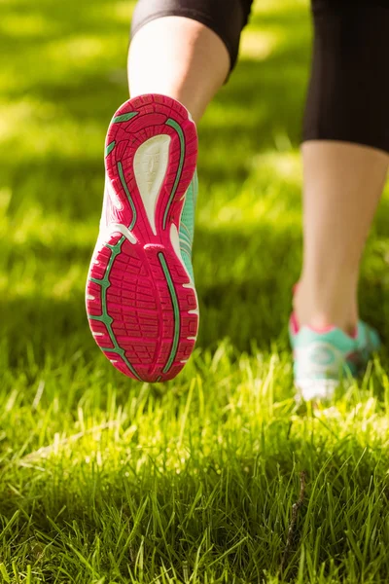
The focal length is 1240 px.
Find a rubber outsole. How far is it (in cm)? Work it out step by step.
Pixel: (145, 243)
Edges: (139, 380), (149, 95)
Size in the image = √((149 - 139)² + (380 - 95)²) = 285 px
True size ≈ 24.4 cm
Distance from the camera = focal length × true size / size in the image = 1240 × 24.4 / 285 = 106.2 cm
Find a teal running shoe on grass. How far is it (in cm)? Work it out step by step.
Pixel: (329, 356)
Edges: (294, 372), (378, 336)
Size in the image = √((378 - 294)² + (372 - 336)²) = 91 px
True size ≈ 9.9 cm
Distance from the camera = focal length × true size / size in the image = 1240 × 9.9 / 91 = 134.9 cm
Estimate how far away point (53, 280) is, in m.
1.615
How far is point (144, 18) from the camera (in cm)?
115.2
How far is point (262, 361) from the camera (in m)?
1.368
